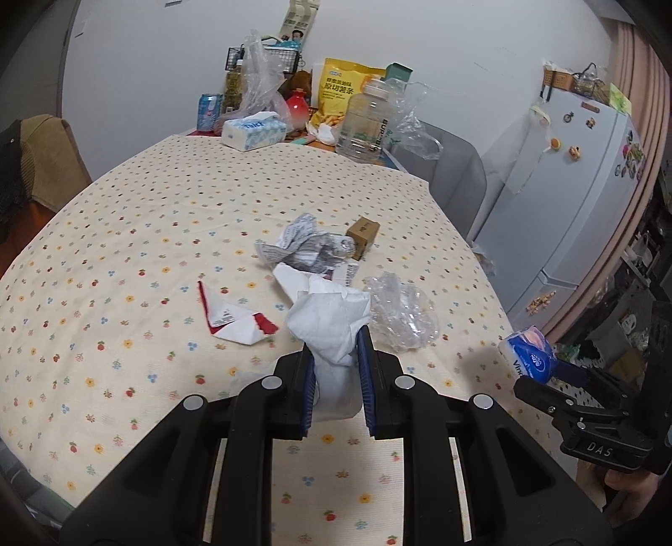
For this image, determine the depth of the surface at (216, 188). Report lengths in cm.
Roughly 35.0 cm.
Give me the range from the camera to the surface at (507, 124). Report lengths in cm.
Roughly 92.5 cm.
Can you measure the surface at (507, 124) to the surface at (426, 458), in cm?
Roughly 143.5 cm.
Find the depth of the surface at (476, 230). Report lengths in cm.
Roughly 132.4 cm.
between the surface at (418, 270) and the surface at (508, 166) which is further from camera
The surface at (508, 166).
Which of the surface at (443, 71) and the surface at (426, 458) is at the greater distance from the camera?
The surface at (443, 71).
